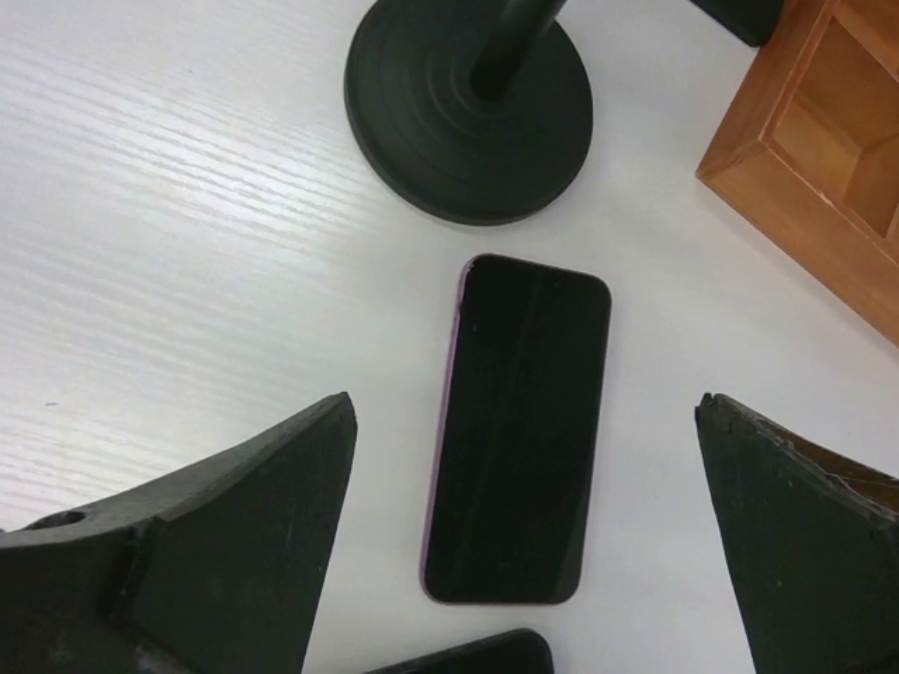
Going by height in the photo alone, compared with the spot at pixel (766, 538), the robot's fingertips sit higher.
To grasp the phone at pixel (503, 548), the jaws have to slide left.
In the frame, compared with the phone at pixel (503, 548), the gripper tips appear higher.
